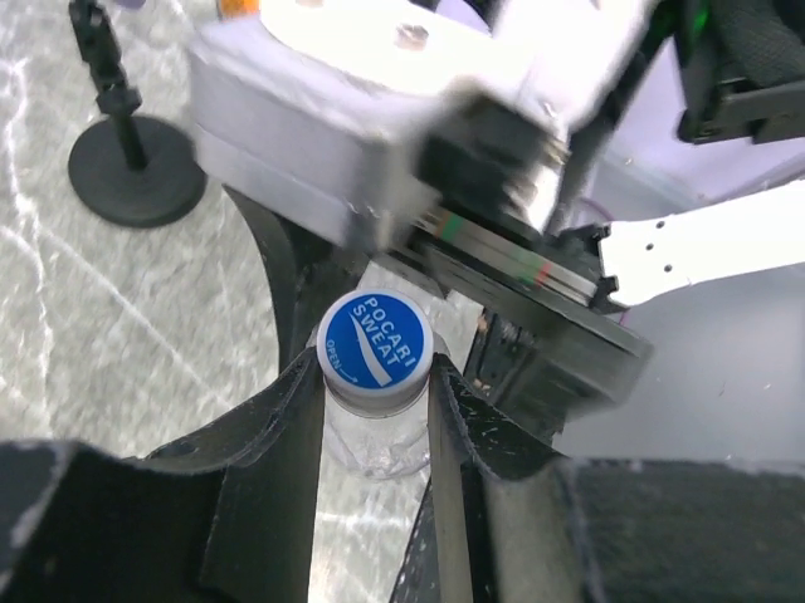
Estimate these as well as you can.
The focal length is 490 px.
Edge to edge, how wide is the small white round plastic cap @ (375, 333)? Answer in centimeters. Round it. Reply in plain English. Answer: The span of the small white round plastic cap @ (375, 333) from edge to edge is 3cm.
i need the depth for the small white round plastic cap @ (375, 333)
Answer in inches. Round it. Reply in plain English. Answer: From the viewpoint of this photo, the small white round plastic cap @ (375, 333) is 5in away.
